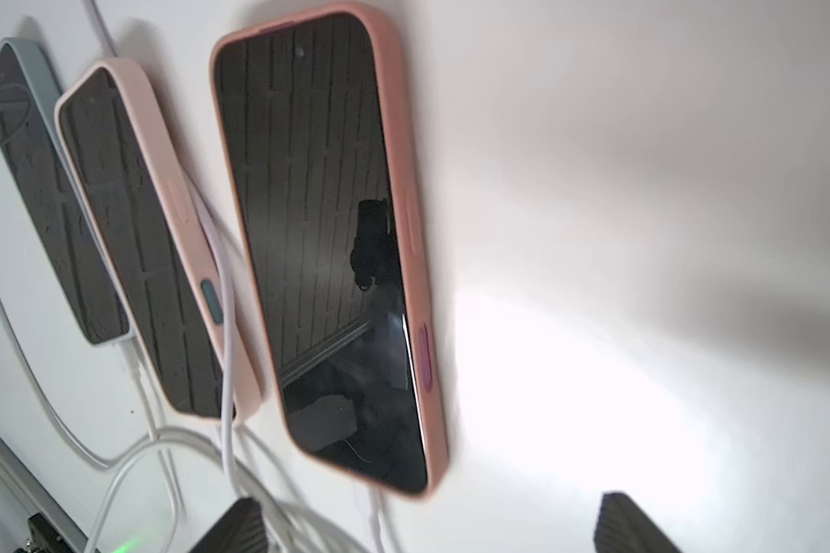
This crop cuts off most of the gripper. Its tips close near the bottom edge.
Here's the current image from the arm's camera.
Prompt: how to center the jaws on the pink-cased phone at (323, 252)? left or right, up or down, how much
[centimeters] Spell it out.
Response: left: four centimetres; up: two centimetres

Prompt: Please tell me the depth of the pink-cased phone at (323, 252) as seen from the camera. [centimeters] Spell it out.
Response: fifteen centimetres

